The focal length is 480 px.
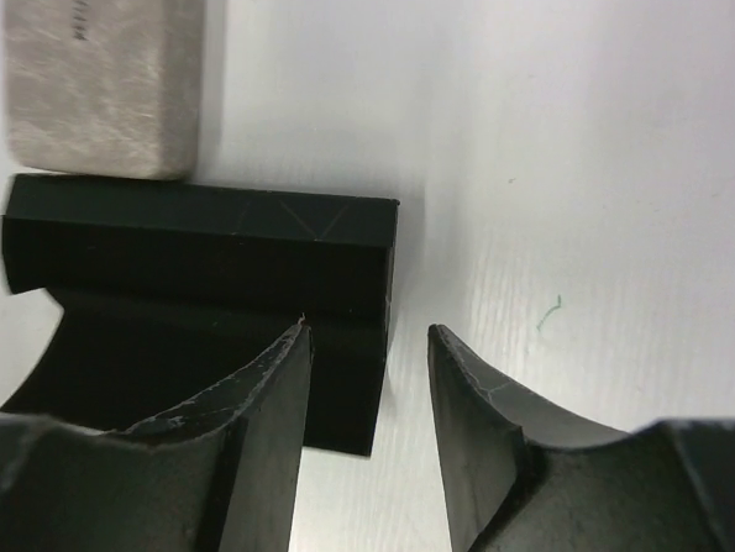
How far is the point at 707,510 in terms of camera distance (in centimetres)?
3.0

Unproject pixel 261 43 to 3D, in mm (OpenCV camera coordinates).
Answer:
(-45, -98, 204)

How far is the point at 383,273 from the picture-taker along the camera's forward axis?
7.11 inches

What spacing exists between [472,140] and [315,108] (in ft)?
0.22

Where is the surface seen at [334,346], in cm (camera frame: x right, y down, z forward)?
(-1.5, 3.1, 21.2)

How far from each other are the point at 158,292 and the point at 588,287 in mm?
187

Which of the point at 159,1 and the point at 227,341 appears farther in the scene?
the point at 227,341

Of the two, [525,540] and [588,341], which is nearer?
[525,540]

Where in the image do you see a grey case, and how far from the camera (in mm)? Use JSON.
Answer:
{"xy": [103, 74], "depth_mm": 181}

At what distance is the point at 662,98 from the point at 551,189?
0.05 metres

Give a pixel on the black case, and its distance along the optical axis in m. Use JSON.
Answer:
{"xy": [203, 278], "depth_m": 0.207}

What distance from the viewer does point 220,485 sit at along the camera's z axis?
61 millimetres

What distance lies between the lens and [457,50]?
19.5 cm

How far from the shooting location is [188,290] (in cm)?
21.4

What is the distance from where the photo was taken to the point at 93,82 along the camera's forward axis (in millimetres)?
182

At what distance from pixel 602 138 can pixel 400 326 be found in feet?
0.37

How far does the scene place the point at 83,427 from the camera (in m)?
0.20

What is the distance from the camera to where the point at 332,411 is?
20.5cm

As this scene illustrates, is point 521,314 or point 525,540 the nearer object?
point 525,540
